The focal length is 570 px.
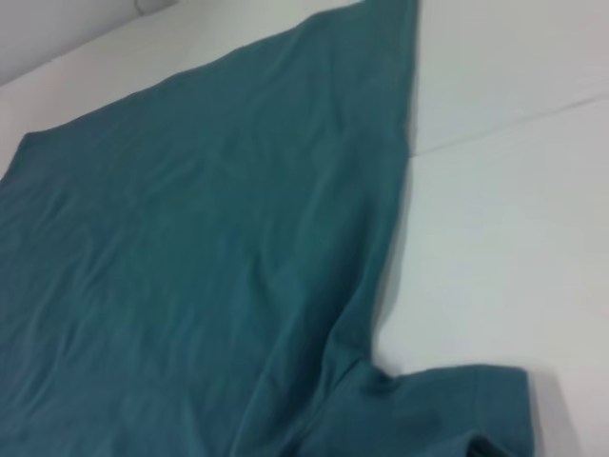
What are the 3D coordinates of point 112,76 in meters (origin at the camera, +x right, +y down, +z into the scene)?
(-0.274, -0.214, 0.808)

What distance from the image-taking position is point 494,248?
0.959 ft

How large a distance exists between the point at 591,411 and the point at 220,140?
0.385 m

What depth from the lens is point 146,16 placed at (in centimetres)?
94.8

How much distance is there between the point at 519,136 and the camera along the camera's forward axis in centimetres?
34.3

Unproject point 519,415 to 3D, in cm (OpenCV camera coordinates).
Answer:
(8.1, 7.2, 22.6)

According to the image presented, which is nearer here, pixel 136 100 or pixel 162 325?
pixel 162 325

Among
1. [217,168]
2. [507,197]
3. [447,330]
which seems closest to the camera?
[447,330]

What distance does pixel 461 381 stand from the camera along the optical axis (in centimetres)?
24.5

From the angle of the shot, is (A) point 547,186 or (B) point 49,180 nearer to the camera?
(A) point 547,186

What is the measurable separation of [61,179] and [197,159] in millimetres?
205

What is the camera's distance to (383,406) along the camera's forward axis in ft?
0.829

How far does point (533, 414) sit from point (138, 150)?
0.471 metres

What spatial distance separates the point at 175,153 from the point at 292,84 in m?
0.127

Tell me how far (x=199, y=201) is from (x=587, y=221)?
28.7 centimetres

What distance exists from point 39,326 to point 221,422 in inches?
8.57

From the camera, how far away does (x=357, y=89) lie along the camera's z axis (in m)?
0.466

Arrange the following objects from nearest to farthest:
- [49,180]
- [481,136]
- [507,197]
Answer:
1. [507,197]
2. [481,136]
3. [49,180]

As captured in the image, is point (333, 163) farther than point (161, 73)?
No

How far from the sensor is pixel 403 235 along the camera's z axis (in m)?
0.328

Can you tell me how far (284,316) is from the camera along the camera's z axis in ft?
1.048

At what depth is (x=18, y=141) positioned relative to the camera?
0.801 meters

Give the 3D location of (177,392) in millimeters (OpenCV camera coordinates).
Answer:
(-73, 89, 320)
